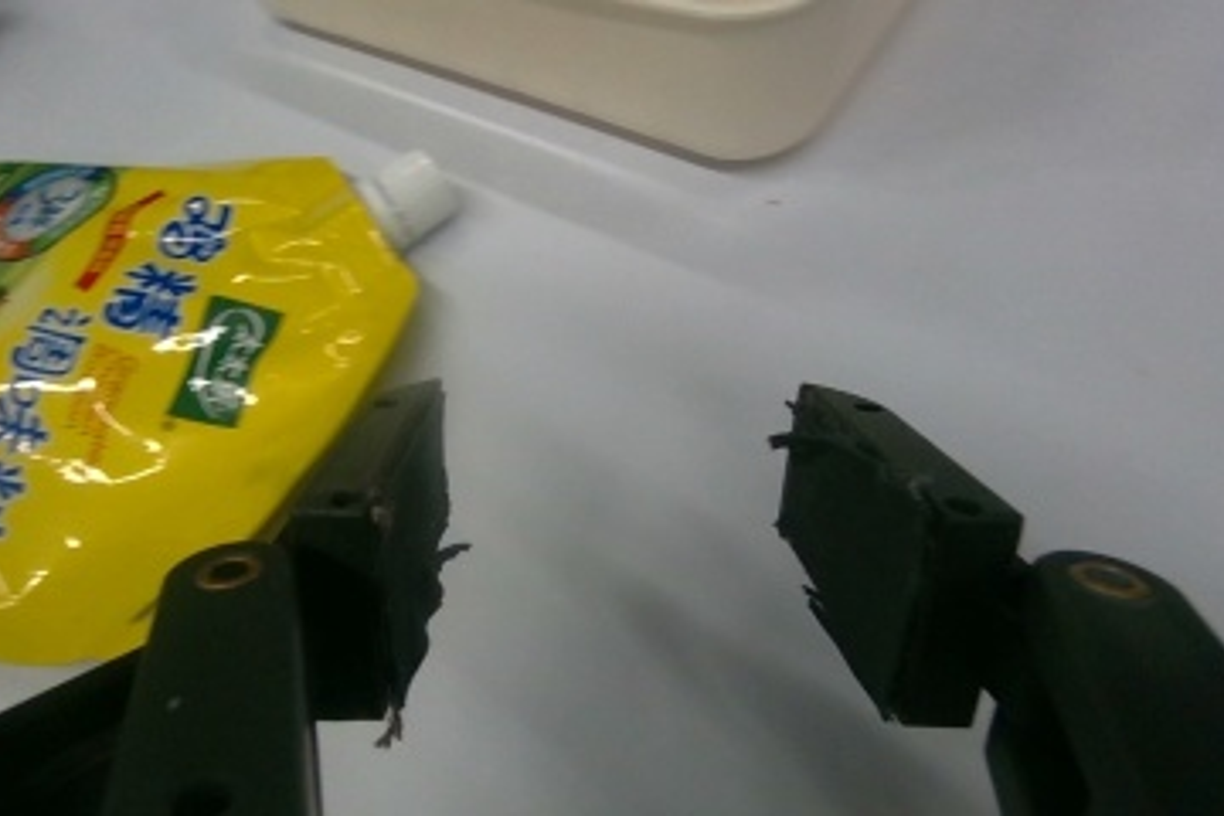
To grasp the white cap seen at (409, 195), the gripper must open about 21 mm.
